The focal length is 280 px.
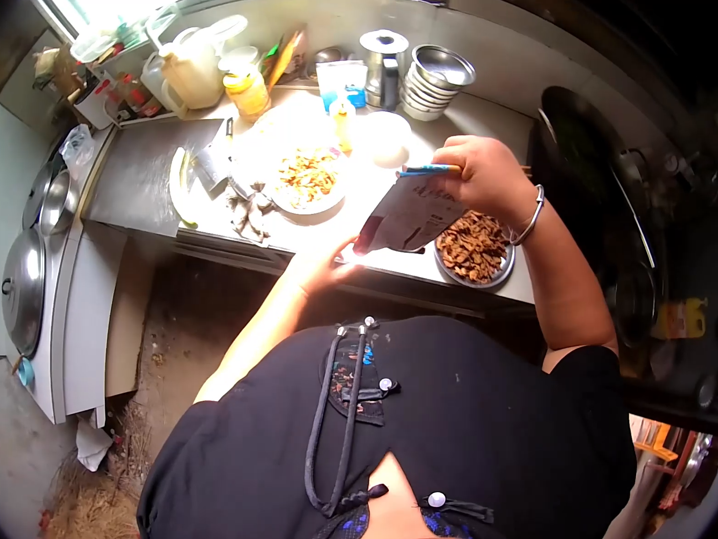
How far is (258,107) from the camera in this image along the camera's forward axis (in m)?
0.657

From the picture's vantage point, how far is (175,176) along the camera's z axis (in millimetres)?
662

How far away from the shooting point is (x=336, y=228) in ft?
2.133

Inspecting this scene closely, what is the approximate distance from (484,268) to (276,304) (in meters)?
0.459

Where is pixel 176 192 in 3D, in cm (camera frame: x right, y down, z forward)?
(-51.4, -22.3, 65.6)

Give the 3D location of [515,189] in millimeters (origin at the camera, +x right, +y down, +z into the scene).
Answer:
(151, -79, 236)

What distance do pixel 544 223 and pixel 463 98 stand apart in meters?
0.765

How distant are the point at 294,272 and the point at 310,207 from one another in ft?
0.796

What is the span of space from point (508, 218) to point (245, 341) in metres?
0.347

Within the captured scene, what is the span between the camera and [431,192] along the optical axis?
1.078ft

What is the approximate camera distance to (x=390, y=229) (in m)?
0.391

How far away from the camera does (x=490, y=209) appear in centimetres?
25.6

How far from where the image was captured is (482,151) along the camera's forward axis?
0.773 feet

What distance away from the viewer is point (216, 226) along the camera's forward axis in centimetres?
63.5

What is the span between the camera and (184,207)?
65.0 centimetres

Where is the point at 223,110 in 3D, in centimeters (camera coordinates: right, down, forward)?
(-42.0, -50.4, 71.0)
